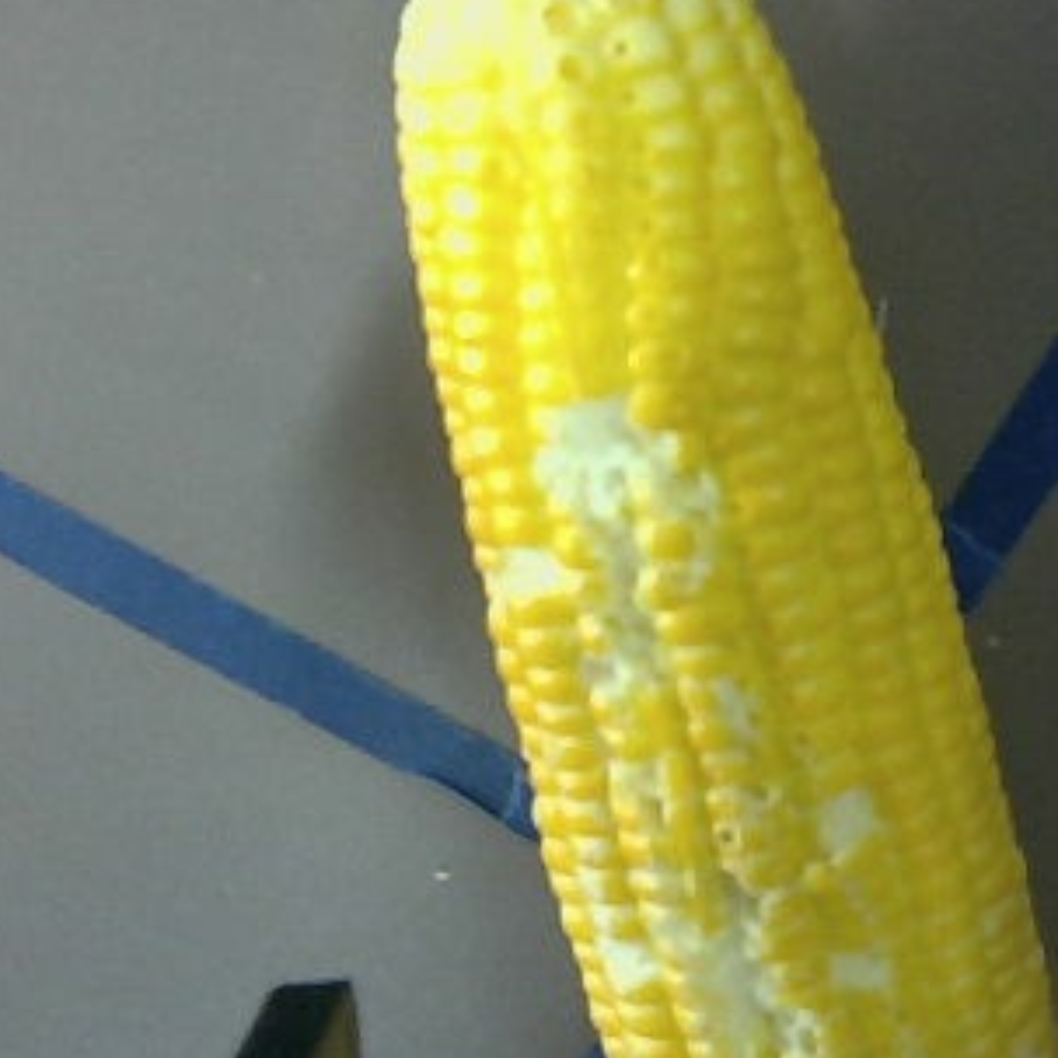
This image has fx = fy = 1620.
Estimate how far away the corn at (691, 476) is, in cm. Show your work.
Real size ≈ 4.6 cm
Opposite edges: (469, 530), (903, 426)
Size in pixels = sqrt((903 - 469)^2 + (530 - 426)^2) = 446 px
Distance from the camera = focal length * real size / size in pixels = 1620 * 4.6 / 446 = 16.7 cm
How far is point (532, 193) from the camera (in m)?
0.152
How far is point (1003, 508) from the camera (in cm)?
20.2
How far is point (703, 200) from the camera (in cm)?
15.2
